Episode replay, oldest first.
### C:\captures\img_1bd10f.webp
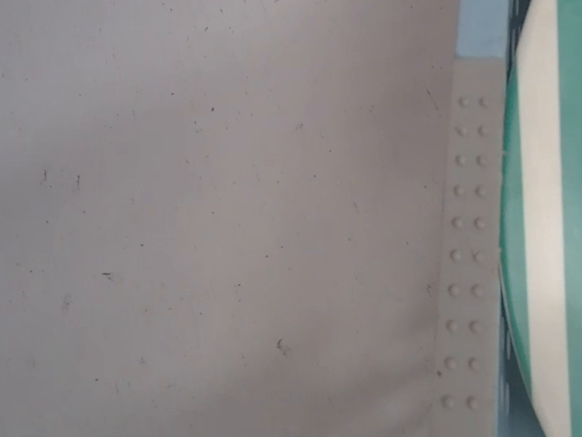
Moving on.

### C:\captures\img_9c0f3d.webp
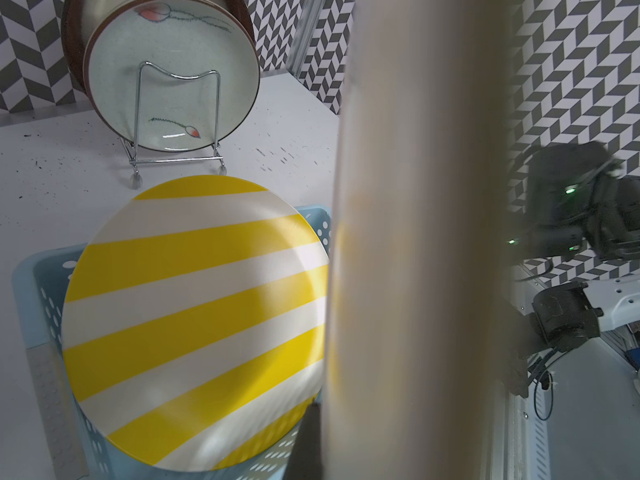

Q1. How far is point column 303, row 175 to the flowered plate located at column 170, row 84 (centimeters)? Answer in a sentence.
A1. distance from point column 303, row 175 to the flowered plate located at column 170, row 84 is roughly 27.0 cm

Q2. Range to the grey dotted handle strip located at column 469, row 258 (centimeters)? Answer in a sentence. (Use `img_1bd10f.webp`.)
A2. The depth of the grey dotted handle strip located at column 469, row 258 is 10.6 cm.

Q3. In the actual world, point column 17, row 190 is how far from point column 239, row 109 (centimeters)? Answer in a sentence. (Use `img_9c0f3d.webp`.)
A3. Measured in 3D, the distance from point column 17, row 190 to point column 239, row 109 is 26.8 cm.

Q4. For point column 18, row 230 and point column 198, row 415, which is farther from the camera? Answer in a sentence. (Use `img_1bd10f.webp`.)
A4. Checking point column 18, row 230 against point column 198, row 415, the farther from the camera turns out to be point column 18, row 230.

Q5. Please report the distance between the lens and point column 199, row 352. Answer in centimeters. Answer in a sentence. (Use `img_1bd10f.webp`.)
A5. The camera sees point column 199, row 352 at a depth of 20.1 cm.

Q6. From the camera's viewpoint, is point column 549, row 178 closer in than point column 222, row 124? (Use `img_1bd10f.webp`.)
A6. yes

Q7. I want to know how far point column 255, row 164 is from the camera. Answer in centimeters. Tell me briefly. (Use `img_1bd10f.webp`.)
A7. Point column 255, row 164 is at a depth of 22.1 cm.

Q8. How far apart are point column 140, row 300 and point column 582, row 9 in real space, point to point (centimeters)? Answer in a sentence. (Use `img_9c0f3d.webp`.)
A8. Between point column 140, row 300 and point column 582, row 9, the distance is 75.2 cm.

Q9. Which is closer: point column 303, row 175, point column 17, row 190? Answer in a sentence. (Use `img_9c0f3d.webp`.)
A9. Between point column 17, row 190 and point column 303, row 175, the nearer to the camera turns out to be point column 17, row 190.

